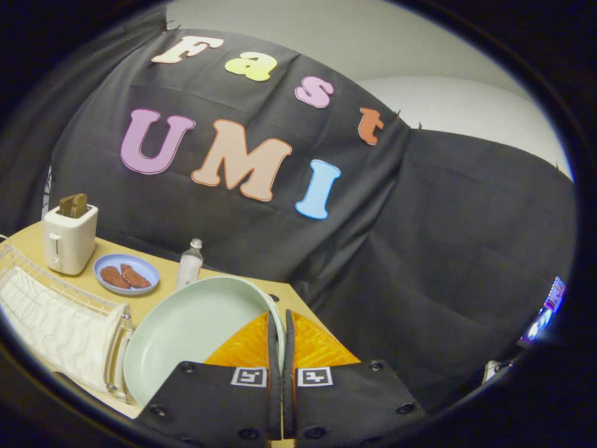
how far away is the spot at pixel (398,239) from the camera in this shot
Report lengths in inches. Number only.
40.8
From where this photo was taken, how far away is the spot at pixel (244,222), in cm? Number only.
88.7
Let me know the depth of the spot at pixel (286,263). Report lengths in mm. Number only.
974
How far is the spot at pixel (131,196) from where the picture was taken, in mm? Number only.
639
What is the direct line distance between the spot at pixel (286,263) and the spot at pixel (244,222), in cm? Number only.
30.6
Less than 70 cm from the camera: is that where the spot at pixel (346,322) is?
No
